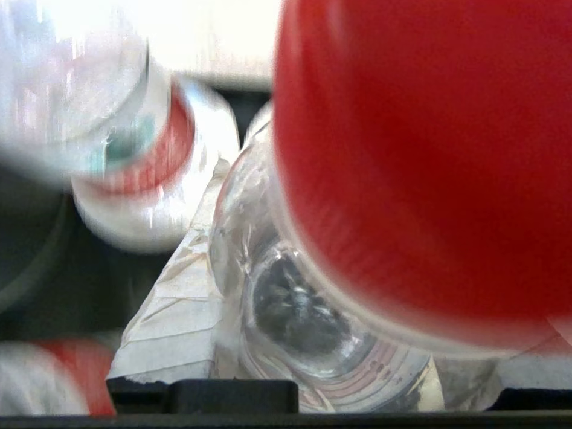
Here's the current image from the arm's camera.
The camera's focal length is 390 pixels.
Prompt: Estimate the camera's range to the spot at (40, 233).
Response: approx. 22.9 cm

Prompt: closer one? the spot at (207, 75) / the spot at (60, 280)
Response: the spot at (60, 280)

Prompt: Does the gap between the lens and the spot at (16, 279) exceed 40 cm? Reply YES or NO.
Response: NO

Prompt: depth from camera for the spot at (2, 338)
Response: approx. 22.4 cm

Prompt: What's the length of the vector from the spot at (2, 338) to the spot at (40, 233)?
Response: approx. 6.2 cm

Prompt: What is the distance between the spot at (87, 291) and the spot at (207, 75), measured point to point?
Response: approx. 16.1 cm

Prompt: depth of the spot at (73, 323)
Response: approx. 22.6 cm

Prompt: Please verify whether the lens is less than 10 cm from the spot at (87, 291). Reply YES or NO.
Response: NO

